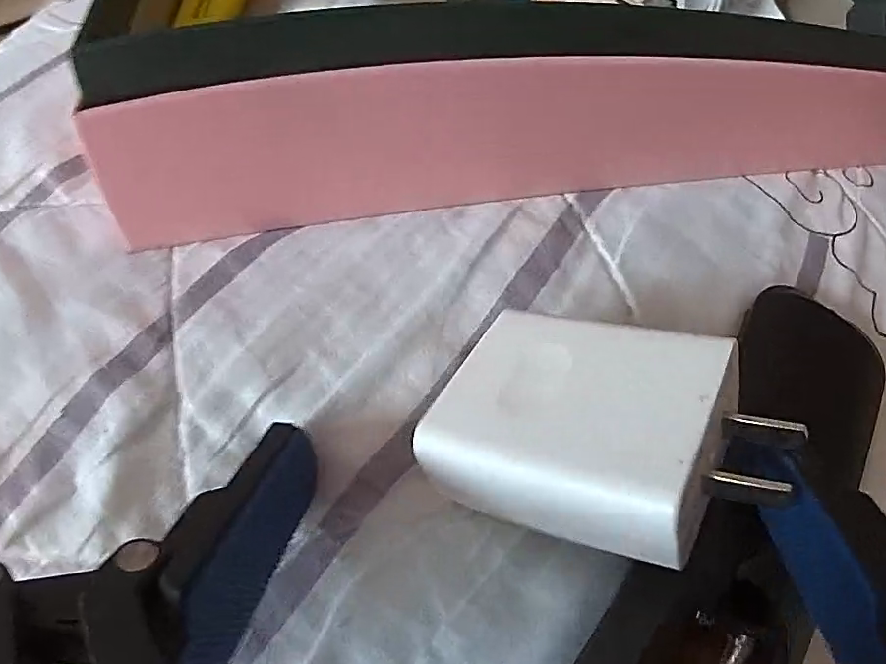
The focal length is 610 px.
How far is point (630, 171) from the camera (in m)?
0.17
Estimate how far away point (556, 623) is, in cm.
9.9
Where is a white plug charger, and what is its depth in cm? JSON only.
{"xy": [581, 438], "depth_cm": 9.3}
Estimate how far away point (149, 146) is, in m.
0.11
